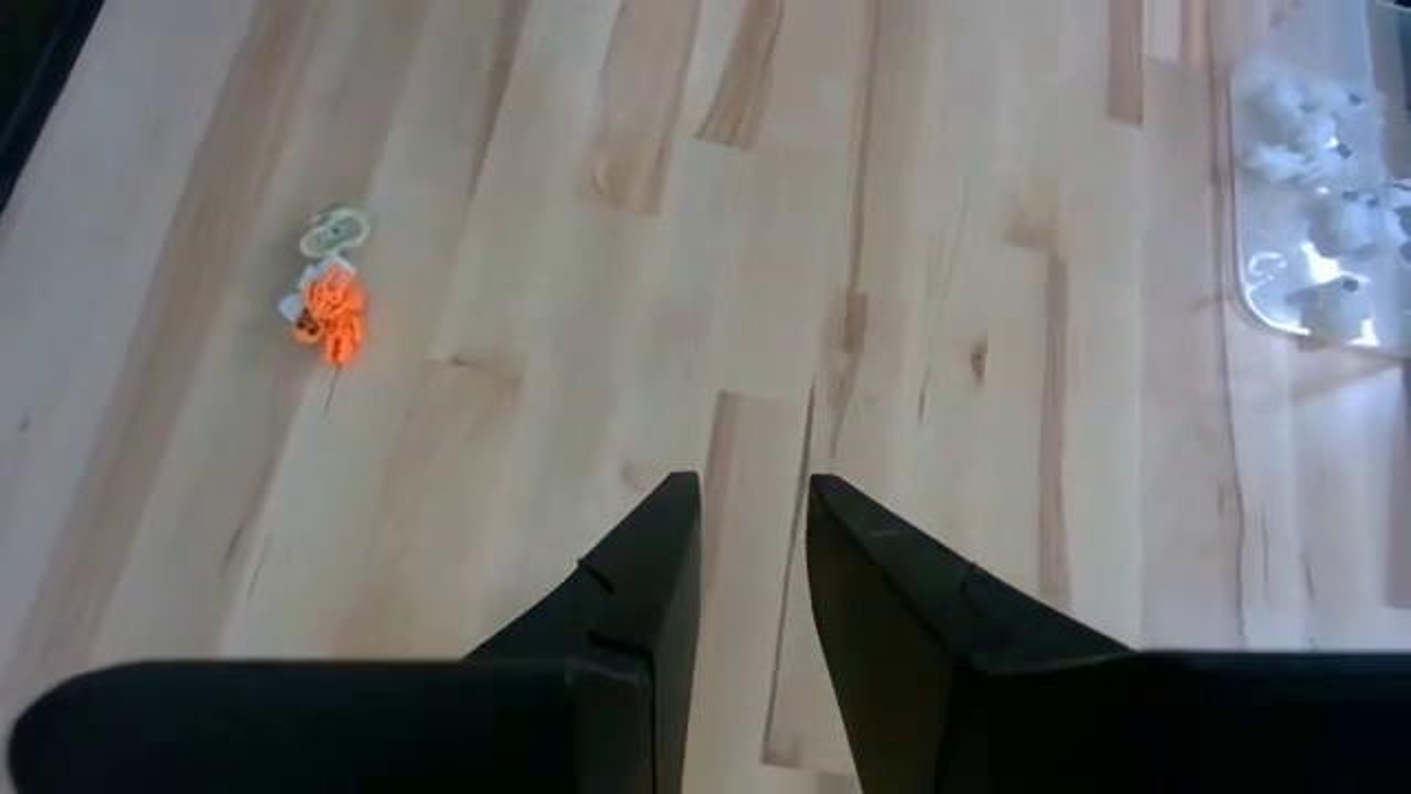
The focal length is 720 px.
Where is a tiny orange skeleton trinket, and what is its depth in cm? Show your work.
Position in the image: (325, 307)
Opposite edges: (320, 344), (328, 209)
Apparent size = √((328 - 320)² + (344 - 209)²) = 135 px
True size ≈ 6.0 cm
Depth = focal length × true size / apparent size = 720 × 6.0 / 135 = 32.0 cm
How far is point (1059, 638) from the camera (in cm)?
6.2
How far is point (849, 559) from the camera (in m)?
0.084
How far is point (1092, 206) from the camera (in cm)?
39.3
